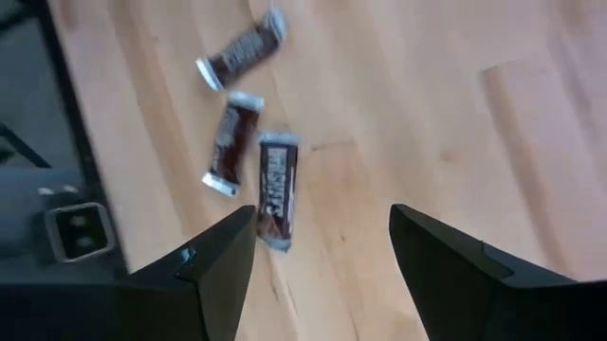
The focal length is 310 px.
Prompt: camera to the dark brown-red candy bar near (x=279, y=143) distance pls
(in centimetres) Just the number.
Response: 23.0

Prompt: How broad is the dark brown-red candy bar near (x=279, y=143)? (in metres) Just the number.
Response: 0.028

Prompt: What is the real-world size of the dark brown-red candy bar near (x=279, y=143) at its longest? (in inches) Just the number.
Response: 3.6

